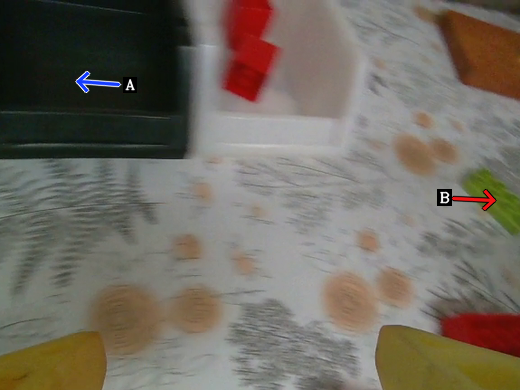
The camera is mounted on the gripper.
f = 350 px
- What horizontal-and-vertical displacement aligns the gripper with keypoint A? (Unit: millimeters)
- Left: 115 millimetres, up: 50 millimetres
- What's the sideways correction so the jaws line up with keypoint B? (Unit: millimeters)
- Right: 235 millimetres
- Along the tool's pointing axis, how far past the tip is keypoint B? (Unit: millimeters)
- 225 millimetres
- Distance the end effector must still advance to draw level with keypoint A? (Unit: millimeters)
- 201 millimetres
